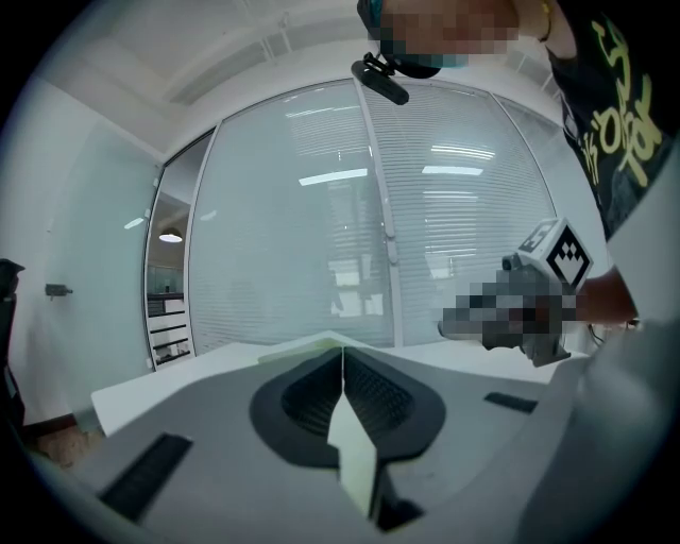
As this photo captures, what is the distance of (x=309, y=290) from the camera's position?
2.016 ft

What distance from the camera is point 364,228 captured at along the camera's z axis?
1.942 feet

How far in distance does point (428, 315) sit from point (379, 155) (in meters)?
0.682

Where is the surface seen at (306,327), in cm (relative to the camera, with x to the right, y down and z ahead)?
(-13.0, 22.7, 61.0)

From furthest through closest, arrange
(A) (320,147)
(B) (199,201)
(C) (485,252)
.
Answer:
(B) (199,201) > (A) (320,147) > (C) (485,252)

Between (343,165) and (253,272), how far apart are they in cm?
61.3

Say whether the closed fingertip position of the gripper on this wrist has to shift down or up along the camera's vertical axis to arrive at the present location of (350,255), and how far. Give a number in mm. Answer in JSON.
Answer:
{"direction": "up", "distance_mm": 111}

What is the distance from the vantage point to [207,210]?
2.374 ft

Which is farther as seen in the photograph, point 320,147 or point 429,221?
point 320,147

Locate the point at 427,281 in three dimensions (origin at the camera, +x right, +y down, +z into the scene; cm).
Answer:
(32.5, 3.7, 54.4)

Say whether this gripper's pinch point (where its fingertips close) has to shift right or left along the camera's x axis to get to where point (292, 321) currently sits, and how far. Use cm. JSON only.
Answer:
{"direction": "left", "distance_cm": 19.7}

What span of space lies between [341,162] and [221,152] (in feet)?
2.692

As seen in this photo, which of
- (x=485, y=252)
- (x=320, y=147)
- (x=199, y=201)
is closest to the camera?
(x=485, y=252)

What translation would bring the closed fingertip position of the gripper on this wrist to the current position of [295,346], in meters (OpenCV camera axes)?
(-0.133, 0.168, 0.321)

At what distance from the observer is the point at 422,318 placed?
1.770ft

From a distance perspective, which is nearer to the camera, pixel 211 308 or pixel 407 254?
pixel 407 254

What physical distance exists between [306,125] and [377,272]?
83.0 cm

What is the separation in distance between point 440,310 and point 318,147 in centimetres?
88.0

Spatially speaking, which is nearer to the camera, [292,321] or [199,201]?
[292,321]

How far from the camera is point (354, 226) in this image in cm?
59.8

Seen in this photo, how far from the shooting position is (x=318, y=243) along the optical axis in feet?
2.025

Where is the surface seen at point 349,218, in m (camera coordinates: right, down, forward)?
(0.039, -0.205, 0.603)

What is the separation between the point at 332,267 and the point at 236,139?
1.025 m

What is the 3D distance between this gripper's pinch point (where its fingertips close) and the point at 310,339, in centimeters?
42.2

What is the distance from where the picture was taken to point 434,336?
0.526 meters

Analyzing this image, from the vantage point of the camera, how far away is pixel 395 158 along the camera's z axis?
581mm

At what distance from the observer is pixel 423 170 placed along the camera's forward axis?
22.12 inches
